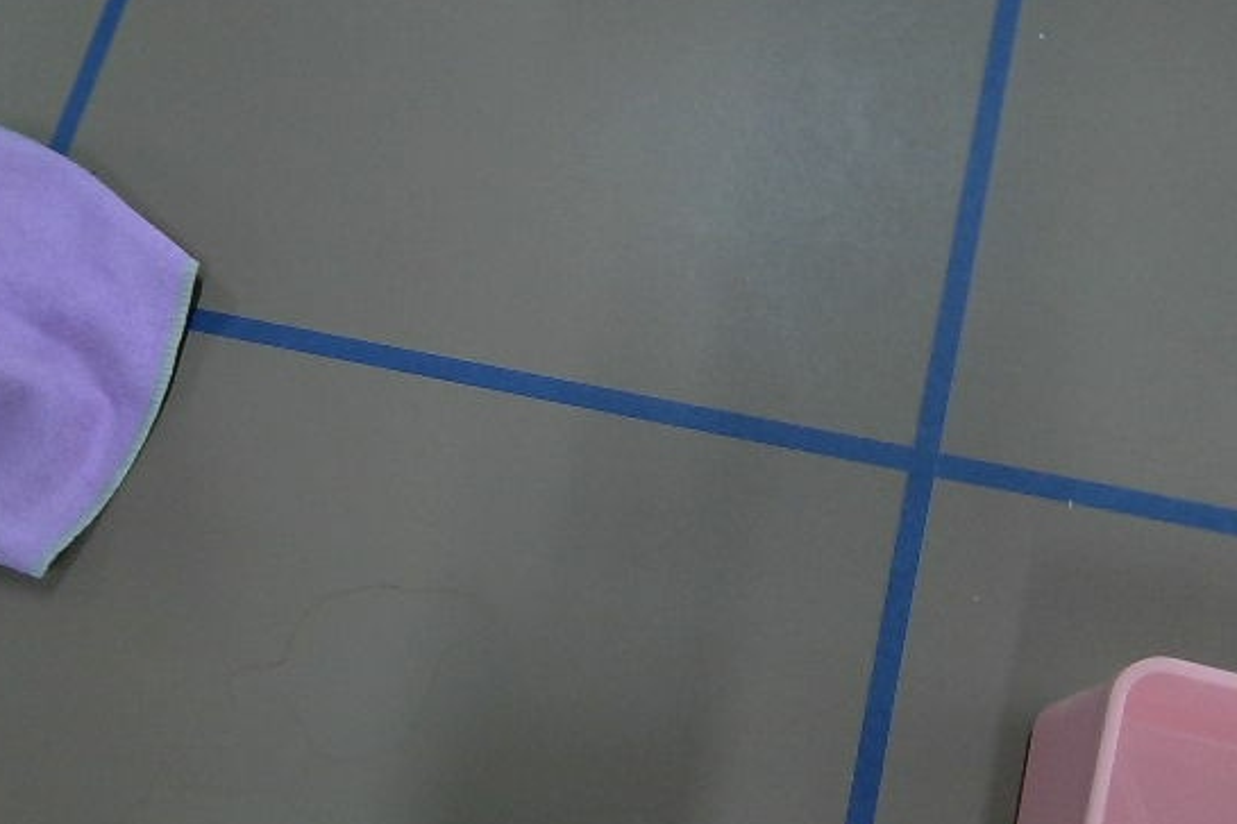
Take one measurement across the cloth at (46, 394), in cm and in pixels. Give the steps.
Actual size: about 18.0 cm
Edge pixels: (46, 148), (46, 568)
Size in pixels = 568 - 148 = 420 px
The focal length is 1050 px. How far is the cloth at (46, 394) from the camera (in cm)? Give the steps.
Depth = focal length * actual size / size in pixels = 1050 * 18.0 / 420 = 45.0 cm
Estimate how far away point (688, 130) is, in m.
0.454
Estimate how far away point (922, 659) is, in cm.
40.0
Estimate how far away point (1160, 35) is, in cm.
44.6
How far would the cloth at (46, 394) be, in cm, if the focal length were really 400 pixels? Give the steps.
Depth = focal length * actual size / size in pixels = 400 * 18.0 / 420 = 17.1 cm
